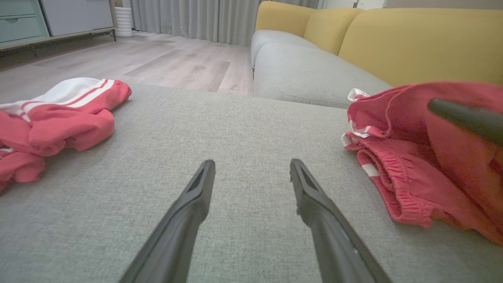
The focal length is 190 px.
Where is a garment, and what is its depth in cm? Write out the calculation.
Position in the image: (412, 188)
Edge pixels: (422, 83), (422, 226)
Size in the image = 226 − 83 = 143 px
Real size ≈ 12.5 cm
Distance from the camera = focal length × real size / size in the image = 190 × 12.5 / 143 = 16.6 cm
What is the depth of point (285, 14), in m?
2.332
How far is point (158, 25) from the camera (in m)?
3.137
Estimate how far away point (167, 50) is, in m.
2.240
